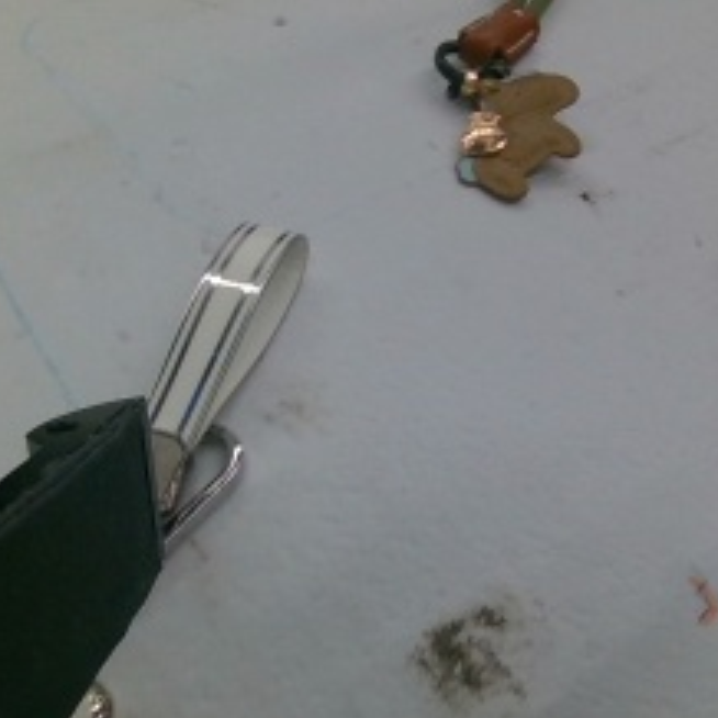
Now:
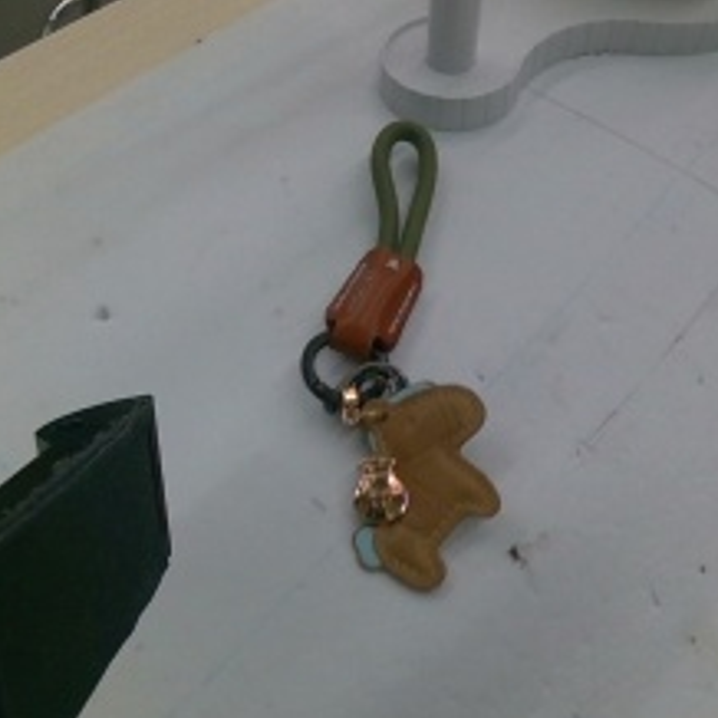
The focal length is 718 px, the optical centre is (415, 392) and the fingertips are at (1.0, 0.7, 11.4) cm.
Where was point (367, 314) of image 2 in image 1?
[492, 33]
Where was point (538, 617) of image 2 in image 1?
[598, 234]
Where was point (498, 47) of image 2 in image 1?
out of view
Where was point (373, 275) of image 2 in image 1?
[502, 14]
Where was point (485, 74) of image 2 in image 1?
out of view
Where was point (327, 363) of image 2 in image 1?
[455, 60]
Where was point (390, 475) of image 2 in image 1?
[494, 124]
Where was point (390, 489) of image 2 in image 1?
[493, 132]
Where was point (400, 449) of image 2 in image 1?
[505, 110]
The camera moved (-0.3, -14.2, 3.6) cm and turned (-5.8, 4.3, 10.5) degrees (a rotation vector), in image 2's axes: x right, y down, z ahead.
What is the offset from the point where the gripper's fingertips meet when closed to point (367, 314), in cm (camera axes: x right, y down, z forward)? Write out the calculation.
Same point in image 1: (492, 33)
Lens distortion: small
Corrected for the turn = (492, 33) rotated by (5.8, -4.3, -10.5) degrees = (364, -66)
Parallax in y = -66 - 314 = -380 px
Pixels from centre = -66 - 392 = -458 px
Depth = (focal length * move down - pixels from centre * move ahead) / parallax = (718 * (-14.2) - (-458) * 3.6) / (-380) = (-10195.6 - (-1648.8)) / (-380) = -8546.8 / (-380) = 22.5 cm
Right of the camera = (x - centre x) * depth / focal length = (367 - 415) * 22.5 / 718 = -1.5 cm
Down from the camera = (y - centre y) * depth / focal length = (314 - 392) * 22.5 / 718 = -2.4 cm
From the fingertips = (right, down, depth) - fingertips = (-1.5, -2.4, 22.5) - (1.0, 0.7, 11.4) = (-2.5, -3.1, 11.1) cm
Between the fingers? no
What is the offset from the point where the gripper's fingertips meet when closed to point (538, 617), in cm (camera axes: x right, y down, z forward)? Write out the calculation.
Same point in image 1: (598, 234)
Lens distortion: small
Corrected for the turn = (598, 234) rotated by (5.8, -4.3, -10.5) degrees = (508, 132)
Parallax in y = 132 - 617 = -485 px
Pixels from centre = 132 - 392 = -260 px
Depth = (focal length * move down - pixels from centre * move ahead) / parallax = (718 * (-14.2) - (-260) * 3.6) / (-485) = (-10195.6 - (-936)) / (-485) = -9259.6 / (-485) = 19.1 cm
Right of the camera = (x - centre x) * depth / focal length = (538 - 415) * 19.1 / 718 = 3.3 cm
Down from the camera = (y - centre y) * depth / focal length = (617 - 392) * 19.1 / 718 = 6.0 cm
From the fingertips = (right, down, depth) - fingertips = (3.3, 6.0, 19.1) - (1.0, 0.7, 11.4) = (2.3, 5.3, 7.7) cm
Between the fingers? no
